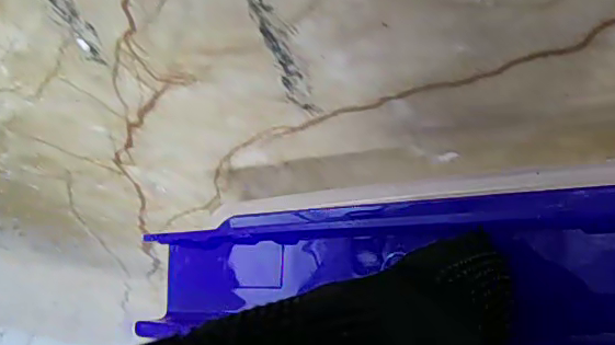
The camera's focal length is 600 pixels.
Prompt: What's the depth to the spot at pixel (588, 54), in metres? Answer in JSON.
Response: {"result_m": 0.106}

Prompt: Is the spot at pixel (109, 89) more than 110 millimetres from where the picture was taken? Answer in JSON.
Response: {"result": true}

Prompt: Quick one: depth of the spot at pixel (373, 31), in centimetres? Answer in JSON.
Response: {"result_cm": 12.5}

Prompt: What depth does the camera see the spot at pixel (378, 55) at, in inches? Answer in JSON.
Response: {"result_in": 5.1}

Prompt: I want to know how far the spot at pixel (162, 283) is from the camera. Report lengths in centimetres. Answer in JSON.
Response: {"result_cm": 35.5}

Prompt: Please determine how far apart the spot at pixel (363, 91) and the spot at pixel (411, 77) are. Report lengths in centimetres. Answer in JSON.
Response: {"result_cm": 1.5}

